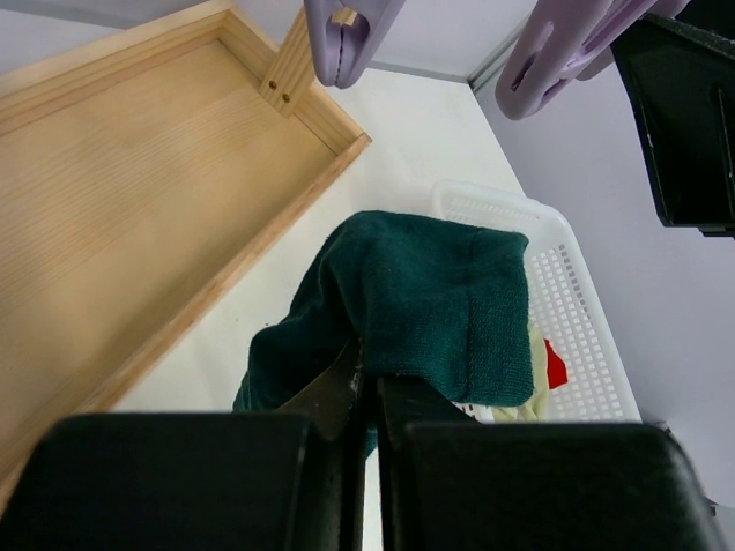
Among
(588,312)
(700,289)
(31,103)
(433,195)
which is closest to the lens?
(31,103)

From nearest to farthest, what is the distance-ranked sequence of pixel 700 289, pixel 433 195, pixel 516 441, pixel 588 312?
pixel 516 441
pixel 433 195
pixel 588 312
pixel 700 289

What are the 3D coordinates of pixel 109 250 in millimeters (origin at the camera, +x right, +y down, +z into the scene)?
(-220, -22, 387)

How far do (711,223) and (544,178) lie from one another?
2.412ft

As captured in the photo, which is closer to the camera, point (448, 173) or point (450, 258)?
point (450, 258)

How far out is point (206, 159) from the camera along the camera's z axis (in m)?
0.474

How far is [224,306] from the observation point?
42.7 cm

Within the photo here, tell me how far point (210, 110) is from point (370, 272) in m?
0.452

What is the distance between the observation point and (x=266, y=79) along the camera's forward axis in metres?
0.536

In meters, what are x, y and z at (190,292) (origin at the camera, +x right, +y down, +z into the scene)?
(-0.159, 0.016, 0.408)

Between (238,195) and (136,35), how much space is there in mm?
175

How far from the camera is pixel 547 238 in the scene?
0.643 metres

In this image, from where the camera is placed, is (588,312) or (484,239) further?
(588,312)

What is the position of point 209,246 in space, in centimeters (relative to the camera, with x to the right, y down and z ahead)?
(-15.2, -2.8, 43.7)

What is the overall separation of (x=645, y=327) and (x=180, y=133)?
76.7cm

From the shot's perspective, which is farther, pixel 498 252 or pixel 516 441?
pixel 498 252

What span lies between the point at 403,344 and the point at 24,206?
39.2 cm

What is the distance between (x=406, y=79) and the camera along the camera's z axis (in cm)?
75.9

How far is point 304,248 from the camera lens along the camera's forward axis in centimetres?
50.4

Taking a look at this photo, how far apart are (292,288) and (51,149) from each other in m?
0.246

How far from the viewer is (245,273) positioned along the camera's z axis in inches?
16.80

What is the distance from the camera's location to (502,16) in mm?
770

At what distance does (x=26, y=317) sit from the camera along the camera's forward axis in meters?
0.336
